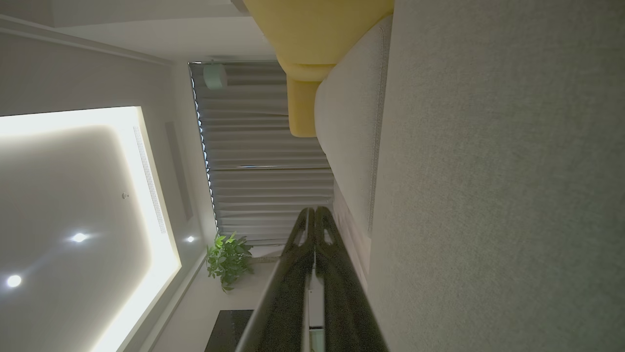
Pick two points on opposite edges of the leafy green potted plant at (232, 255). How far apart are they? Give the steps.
Real span ≈ 68.4 cm
Endpoints: (208, 274), (247, 244)
Span in the image = √((247 − 208)² + (274 − 244)²) = 49 px
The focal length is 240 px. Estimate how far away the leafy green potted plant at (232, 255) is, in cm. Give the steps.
Depth = focal length × real span ÷ span in the image = 240 × 68.4 ÷ 49 = 335.0 cm
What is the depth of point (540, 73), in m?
0.118
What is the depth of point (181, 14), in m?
1.490
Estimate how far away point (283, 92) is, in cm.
348.0
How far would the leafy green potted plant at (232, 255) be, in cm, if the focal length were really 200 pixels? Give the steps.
Depth = focal length × real span ÷ span in the image = 200 × 68.4 ÷ 49 = 279.2 cm
